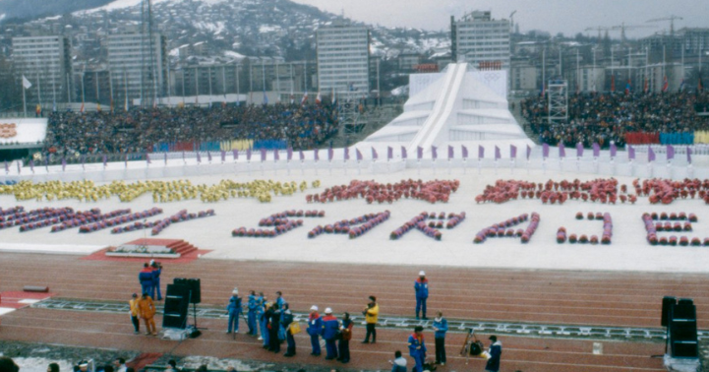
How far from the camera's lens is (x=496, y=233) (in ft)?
85.5

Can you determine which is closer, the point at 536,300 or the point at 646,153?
the point at 536,300

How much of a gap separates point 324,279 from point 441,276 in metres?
3.26

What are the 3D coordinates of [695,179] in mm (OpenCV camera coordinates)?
(16770, -301, 35793)

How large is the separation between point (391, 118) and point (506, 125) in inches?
645

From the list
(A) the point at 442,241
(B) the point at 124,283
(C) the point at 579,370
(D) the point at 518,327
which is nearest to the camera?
(C) the point at 579,370

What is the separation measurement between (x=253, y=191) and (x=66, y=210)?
9.59 meters

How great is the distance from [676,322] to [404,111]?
6609 cm

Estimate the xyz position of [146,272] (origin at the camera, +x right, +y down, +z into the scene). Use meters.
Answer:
(-4.92, 2.03, 17.06)

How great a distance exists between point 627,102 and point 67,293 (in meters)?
57.5

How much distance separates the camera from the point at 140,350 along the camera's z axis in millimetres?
14520

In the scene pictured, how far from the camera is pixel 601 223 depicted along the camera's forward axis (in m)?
27.5

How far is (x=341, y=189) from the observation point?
3869 cm

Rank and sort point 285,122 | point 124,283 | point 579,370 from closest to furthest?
point 579,370 → point 124,283 → point 285,122

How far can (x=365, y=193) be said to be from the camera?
3740 centimetres

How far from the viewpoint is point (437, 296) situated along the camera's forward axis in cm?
1809

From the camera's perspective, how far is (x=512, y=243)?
81.3 feet

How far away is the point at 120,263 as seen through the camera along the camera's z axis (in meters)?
23.5

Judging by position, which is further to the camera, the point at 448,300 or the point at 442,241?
the point at 442,241

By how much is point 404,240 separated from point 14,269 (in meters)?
13.0

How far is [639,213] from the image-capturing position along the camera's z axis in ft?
96.5

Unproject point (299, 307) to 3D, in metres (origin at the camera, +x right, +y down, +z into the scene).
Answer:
(-1.33, 2.95, 17.53)

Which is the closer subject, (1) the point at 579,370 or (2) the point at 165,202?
(1) the point at 579,370
